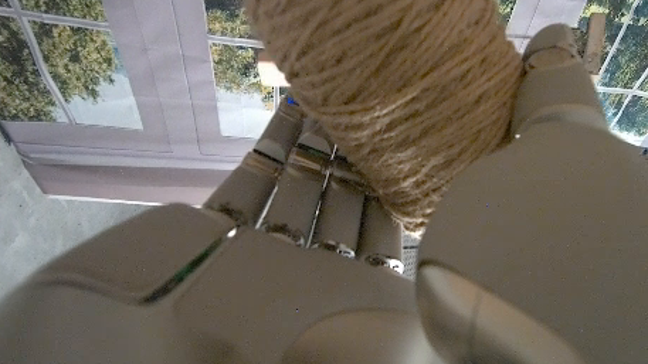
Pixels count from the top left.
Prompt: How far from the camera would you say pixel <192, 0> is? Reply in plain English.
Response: About 56.9 cm from the camera.

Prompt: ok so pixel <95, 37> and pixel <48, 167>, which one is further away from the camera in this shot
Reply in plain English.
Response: That would be pixel <48, 167>.

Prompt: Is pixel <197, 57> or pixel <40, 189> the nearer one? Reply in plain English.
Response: Pixel <197, 57> is nearer.

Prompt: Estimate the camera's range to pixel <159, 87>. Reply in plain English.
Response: It's about 67.0 cm away.

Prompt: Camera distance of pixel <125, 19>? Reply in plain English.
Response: 59.1 cm or so.

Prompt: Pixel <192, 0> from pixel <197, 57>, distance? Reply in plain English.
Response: 9.3 cm or so.

